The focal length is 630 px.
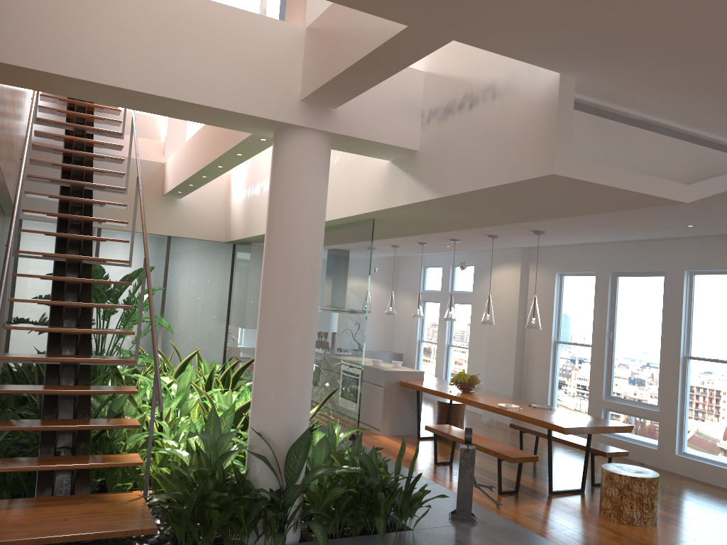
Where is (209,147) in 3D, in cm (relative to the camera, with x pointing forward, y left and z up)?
(519, 127, 103)

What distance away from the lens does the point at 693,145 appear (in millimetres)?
3320

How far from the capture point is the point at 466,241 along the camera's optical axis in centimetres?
778

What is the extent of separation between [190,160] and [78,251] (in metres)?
1.41

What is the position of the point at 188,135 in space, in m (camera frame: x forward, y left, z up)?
(7.52, 2.09, 1.64)

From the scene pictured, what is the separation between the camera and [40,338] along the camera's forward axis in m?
6.68

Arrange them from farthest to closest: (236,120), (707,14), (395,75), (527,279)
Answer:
(527,279) → (395,75) → (236,120) → (707,14)

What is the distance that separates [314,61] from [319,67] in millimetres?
92

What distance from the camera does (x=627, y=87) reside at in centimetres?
282

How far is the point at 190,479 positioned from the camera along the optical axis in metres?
3.33

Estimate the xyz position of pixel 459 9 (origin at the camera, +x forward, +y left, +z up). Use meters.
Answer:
(2.21, -0.34, 0.92)

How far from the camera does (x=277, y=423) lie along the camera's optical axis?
332 centimetres

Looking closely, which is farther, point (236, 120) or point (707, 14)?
point (236, 120)

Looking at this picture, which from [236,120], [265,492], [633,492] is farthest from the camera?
[633,492]

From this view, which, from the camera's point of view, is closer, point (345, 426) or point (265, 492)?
point (265, 492)

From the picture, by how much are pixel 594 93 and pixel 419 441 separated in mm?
5808

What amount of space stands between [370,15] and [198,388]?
3.49 metres

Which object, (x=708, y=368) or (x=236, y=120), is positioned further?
(x=708, y=368)

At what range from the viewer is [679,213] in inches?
189

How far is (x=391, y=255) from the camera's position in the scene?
10633 millimetres

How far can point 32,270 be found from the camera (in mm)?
6652

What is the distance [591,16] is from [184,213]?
5857mm

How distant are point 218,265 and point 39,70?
4.83m
